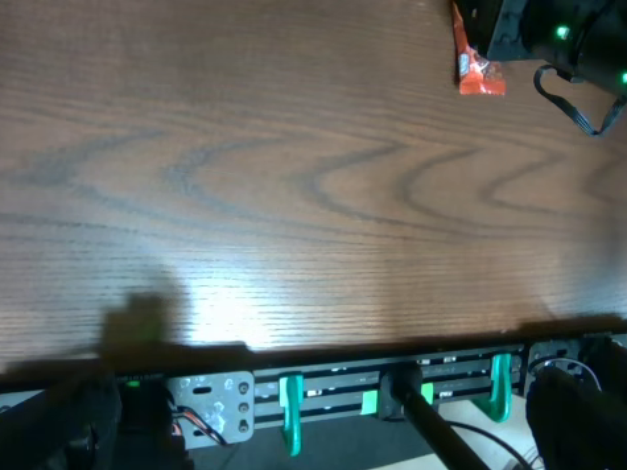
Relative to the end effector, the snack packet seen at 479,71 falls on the right.
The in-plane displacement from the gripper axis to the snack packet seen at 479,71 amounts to 0.150 meters to the right and 0.036 meters up.
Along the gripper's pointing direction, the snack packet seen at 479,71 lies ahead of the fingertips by 0.365 meters.
